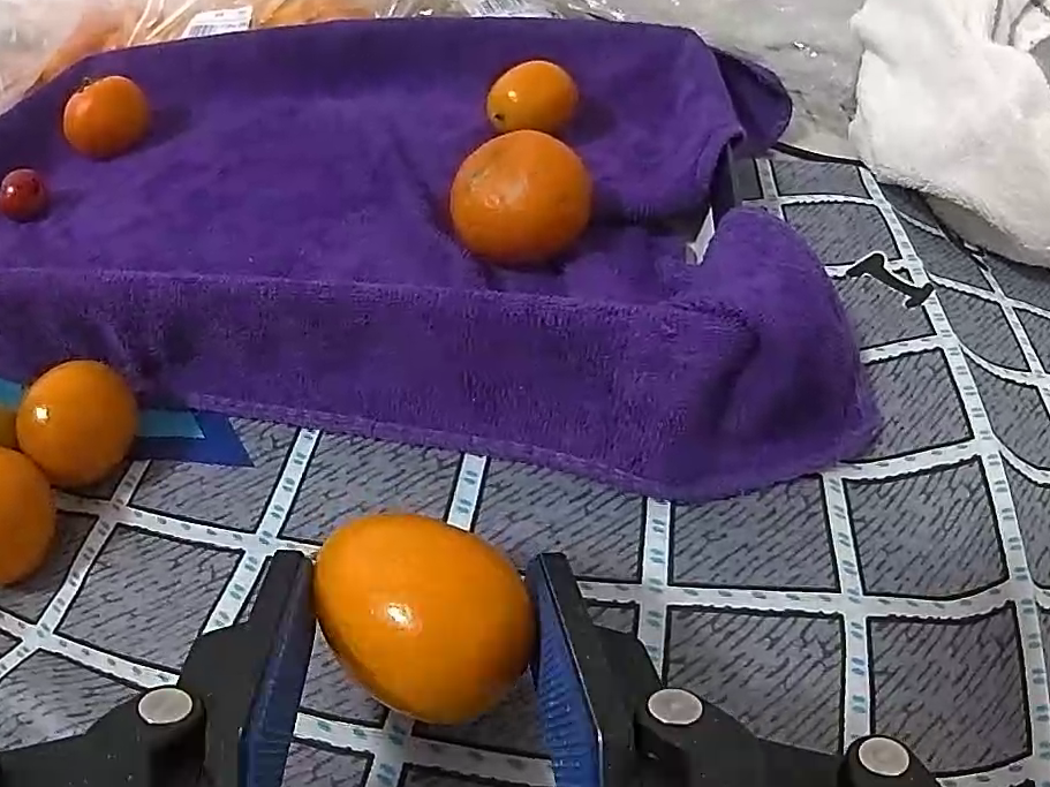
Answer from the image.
Moving the white cloth at (979, 98) horizontally to reach the small red fruit at (24, 191): right or left?
left

Quick check: is the orange at (523, 187) less than 80 millimetres wide? (Y/N)
Y

Given the purple towel at (217, 239), is the white cloth at (979, 98) down or up from it in the picture?
up

Which way does the purple towel at (217, 239) need to move, left or right, to be horizontally centred in the photo?
right

Would a robot that picked up the white cloth at (979, 98) and carried it to the small red fruit at (24, 191) need to move it farther from the camera or closer to the camera?
farther

To place the orange at (523, 187) at the purple towel at (217, 239), which direction across the image would it travel, left or right?
left

